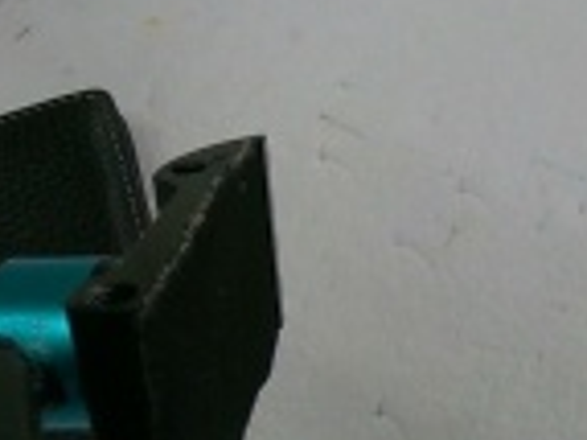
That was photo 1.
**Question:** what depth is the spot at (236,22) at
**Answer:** 236 millimeters.

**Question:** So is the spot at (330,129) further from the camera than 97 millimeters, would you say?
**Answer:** Yes.

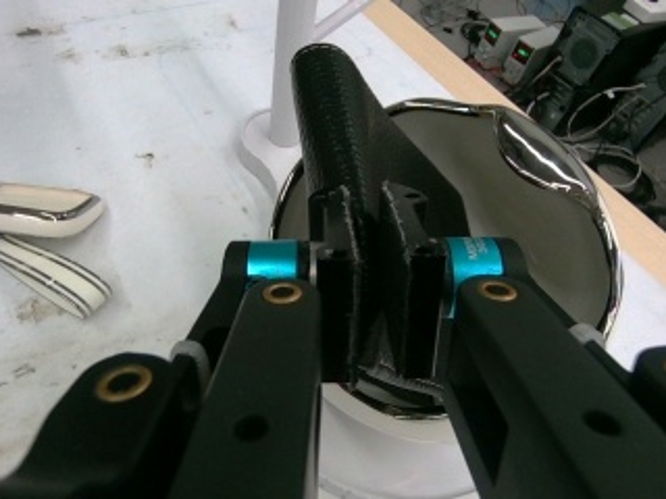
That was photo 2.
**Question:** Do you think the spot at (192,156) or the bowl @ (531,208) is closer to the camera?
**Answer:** The bowl @ (531,208).

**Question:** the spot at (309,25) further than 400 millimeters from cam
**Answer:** No.

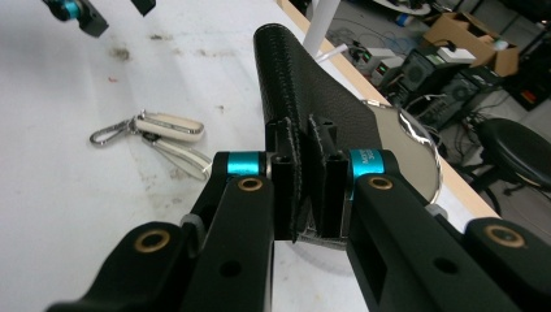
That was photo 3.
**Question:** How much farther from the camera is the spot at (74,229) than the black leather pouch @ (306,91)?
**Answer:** 85 millimeters.

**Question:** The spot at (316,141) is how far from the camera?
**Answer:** 100 millimeters.

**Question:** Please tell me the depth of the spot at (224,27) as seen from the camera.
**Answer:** 495 millimeters.

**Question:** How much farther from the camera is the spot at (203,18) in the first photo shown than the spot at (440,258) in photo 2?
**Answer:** 152 millimeters.

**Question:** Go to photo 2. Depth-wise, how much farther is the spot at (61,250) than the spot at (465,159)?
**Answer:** 55 millimeters.

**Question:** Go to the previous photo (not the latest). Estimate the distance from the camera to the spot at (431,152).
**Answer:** 189 millimeters.

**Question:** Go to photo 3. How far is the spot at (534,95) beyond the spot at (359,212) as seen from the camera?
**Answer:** 2152 millimeters.

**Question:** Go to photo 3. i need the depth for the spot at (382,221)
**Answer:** 62 millimeters.

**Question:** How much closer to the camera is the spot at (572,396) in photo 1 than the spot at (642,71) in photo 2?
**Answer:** 1256 millimeters.

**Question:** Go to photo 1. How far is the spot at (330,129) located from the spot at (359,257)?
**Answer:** 35 millimeters.

